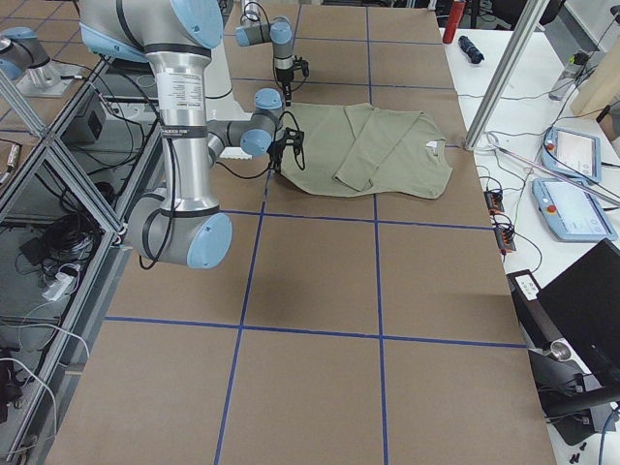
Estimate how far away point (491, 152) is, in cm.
158.1
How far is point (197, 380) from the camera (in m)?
0.942
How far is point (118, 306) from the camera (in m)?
1.059
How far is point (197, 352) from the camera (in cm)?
98.3
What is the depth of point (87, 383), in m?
0.938
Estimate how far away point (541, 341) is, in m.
1.073
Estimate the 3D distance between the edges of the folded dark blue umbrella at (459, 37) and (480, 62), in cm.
23.9
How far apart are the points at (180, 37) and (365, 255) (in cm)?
80.0
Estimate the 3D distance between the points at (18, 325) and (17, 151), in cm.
89.2
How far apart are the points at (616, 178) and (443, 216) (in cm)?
87.8
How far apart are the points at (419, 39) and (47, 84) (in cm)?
189.5
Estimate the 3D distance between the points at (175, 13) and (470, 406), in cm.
106.9
